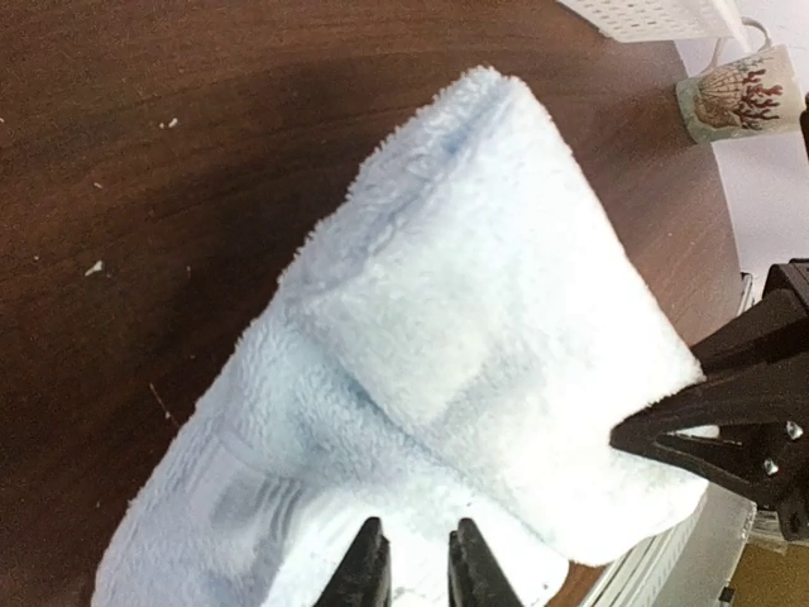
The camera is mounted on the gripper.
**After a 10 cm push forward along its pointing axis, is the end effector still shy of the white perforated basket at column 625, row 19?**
Yes

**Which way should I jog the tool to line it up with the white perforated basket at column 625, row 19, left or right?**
Right

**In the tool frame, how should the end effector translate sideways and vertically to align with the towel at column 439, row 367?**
0.4 cm to the right, then 3.9 cm up

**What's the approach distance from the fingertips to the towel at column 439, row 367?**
1.6 cm

